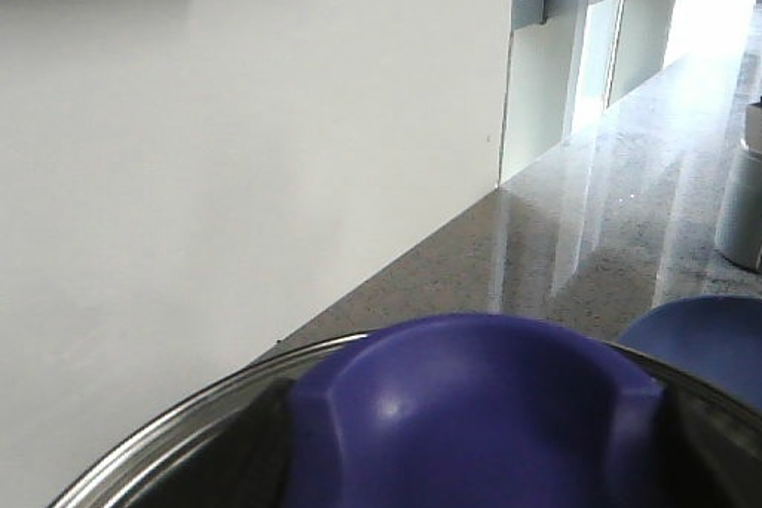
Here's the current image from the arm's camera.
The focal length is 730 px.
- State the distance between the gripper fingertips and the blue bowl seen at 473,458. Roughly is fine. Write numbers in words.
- One centimetre
